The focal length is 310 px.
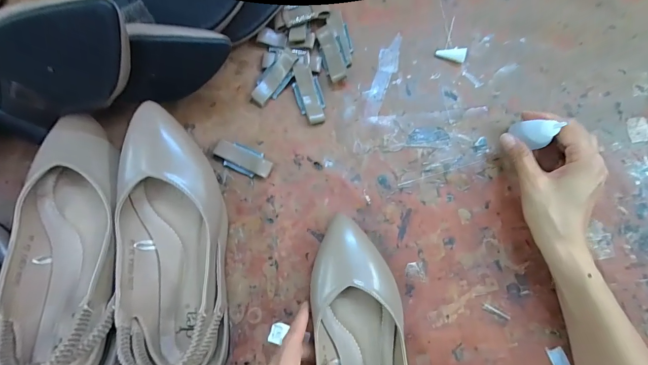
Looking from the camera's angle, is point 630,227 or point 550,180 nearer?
point 550,180

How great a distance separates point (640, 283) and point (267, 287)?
379 mm

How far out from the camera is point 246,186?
1.136 ft

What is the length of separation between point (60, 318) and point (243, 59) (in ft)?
1.000

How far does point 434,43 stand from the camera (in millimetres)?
361

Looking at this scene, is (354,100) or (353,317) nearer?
(353,317)

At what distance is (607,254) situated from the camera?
319 mm

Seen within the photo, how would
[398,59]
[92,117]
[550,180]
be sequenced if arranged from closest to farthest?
1. [550,180]
2. [92,117]
3. [398,59]

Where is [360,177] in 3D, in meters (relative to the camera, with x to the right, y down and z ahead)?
(0.040, -0.005, 0.342)

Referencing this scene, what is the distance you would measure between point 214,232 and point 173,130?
100 mm

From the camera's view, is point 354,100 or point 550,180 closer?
point 550,180

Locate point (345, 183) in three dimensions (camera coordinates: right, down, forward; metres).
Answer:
(0.023, 0.001, 0.341)

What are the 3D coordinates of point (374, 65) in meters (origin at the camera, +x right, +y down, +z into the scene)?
(0.059, -0.136, 0.363)

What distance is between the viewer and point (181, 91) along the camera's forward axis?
35.6 cm

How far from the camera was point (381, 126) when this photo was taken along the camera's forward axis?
1.150ft

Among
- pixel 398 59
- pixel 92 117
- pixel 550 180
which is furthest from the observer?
pixel 398 59

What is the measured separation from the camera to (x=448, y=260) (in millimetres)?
326

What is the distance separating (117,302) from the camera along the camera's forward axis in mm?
264

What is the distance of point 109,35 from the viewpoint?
22.6cm

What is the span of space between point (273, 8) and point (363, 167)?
0.204 m

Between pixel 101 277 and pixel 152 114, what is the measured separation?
141 mm

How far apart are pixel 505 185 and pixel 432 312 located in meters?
0.154

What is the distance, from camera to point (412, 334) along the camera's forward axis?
31.6 centimetres
